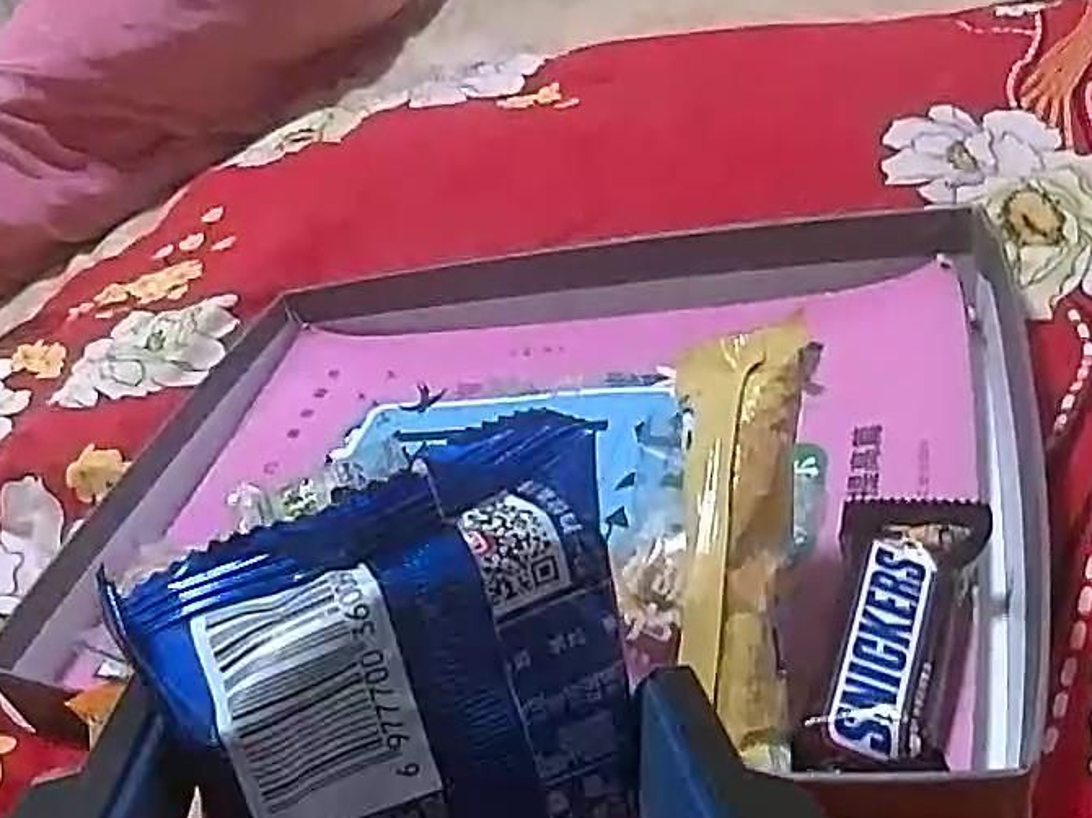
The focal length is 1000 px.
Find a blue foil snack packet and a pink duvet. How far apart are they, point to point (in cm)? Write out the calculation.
Blue foil snack packet: at (396, 691), depth: about 10.6 cm
Pink duvet: at (188, 30), depth: about 83.4 cm
Gap across the image: about 43.9 cm
Depth gap = 83.4 - 10.6 = 72.8 cm
Straight-line distance = sqrt(gap across the image^2 + depth gap^2) = sqrt(43.9^2 + 72.8^2) = 85.0 cm
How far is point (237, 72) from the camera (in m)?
0.891
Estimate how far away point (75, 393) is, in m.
0.461
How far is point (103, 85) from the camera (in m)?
0.814
